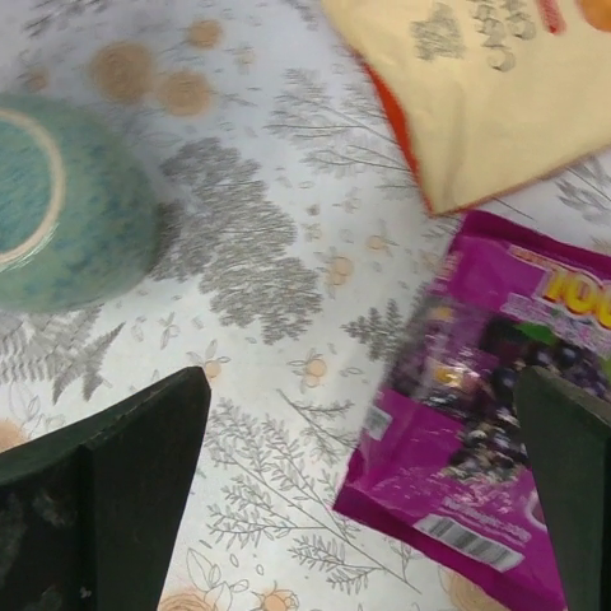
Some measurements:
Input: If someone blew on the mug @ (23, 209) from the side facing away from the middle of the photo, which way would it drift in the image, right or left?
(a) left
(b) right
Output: (b)
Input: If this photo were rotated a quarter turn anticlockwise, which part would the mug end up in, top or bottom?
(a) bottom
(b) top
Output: (a)
